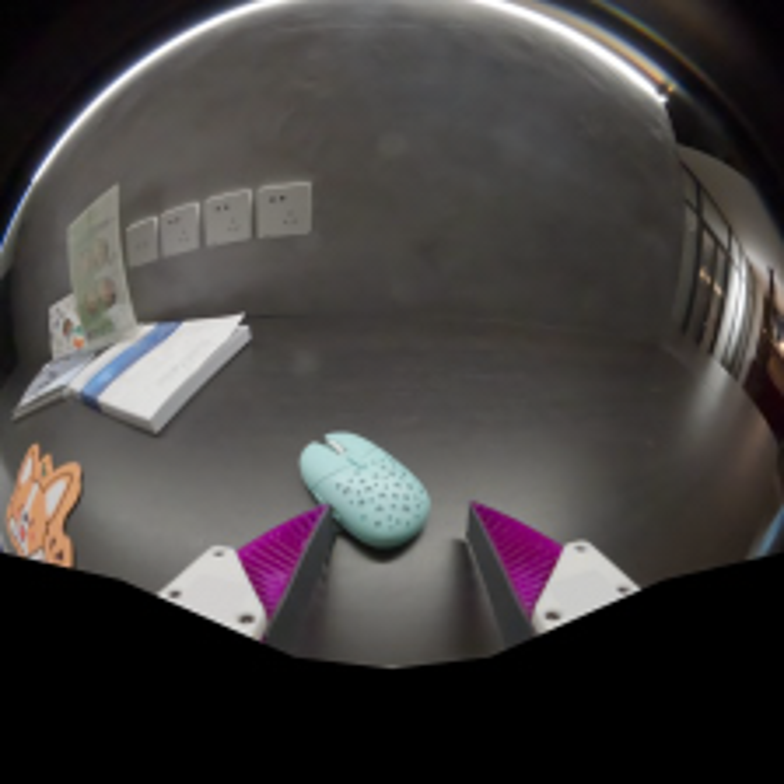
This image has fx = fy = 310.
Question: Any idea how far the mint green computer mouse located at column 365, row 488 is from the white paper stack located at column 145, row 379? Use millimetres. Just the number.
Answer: 317

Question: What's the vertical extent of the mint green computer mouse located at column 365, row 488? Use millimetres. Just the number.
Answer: 39

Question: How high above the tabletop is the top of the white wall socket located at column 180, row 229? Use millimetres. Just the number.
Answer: 227

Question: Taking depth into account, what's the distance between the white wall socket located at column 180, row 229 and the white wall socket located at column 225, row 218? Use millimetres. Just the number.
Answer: 98

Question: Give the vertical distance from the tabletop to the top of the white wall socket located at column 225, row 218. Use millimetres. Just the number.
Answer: 224

